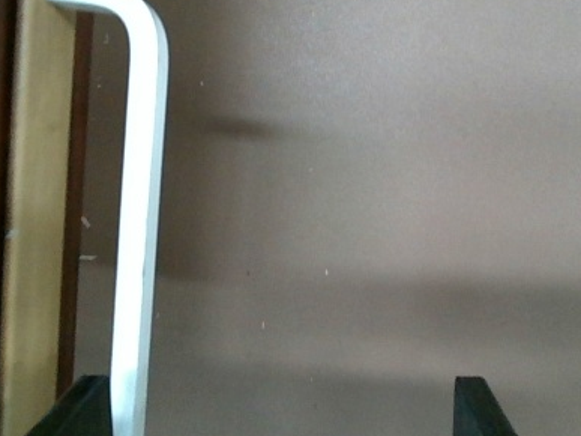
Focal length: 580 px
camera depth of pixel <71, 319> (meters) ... 0.180
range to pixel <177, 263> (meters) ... 0.315
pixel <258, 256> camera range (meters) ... 0.309
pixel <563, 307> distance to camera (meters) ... 0.293
